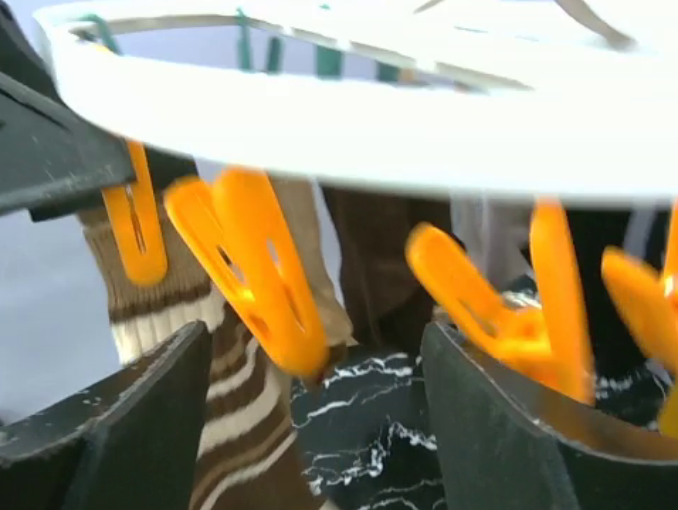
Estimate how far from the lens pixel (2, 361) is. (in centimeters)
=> about 68 cm
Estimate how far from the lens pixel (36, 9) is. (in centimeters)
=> about 52 cm
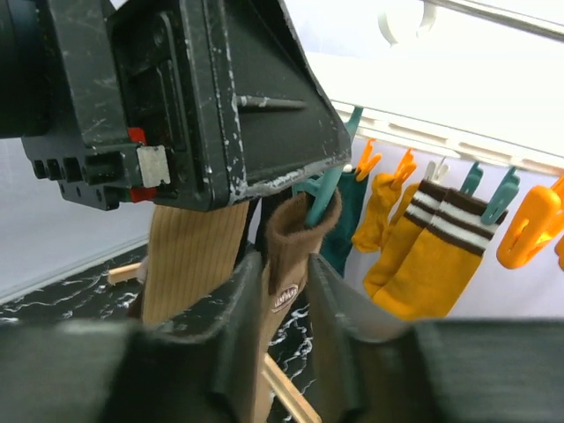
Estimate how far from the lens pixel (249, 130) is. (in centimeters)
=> about 10 cm
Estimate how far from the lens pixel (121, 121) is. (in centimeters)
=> about 9 cm
